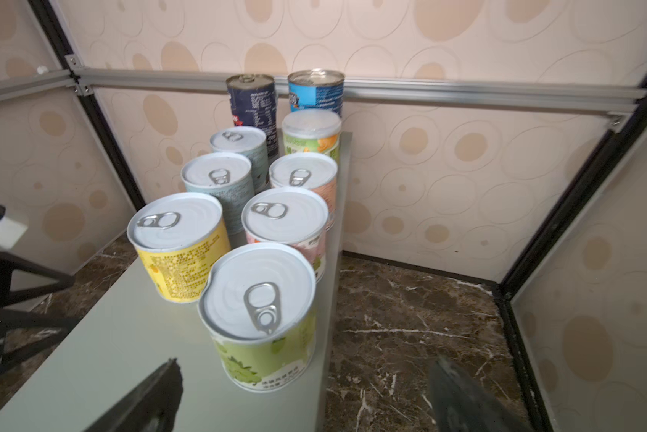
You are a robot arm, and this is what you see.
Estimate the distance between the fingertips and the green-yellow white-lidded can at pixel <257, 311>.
62 millimetres
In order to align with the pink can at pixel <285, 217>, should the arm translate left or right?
left
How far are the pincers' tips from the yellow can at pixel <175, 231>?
160 millimetres
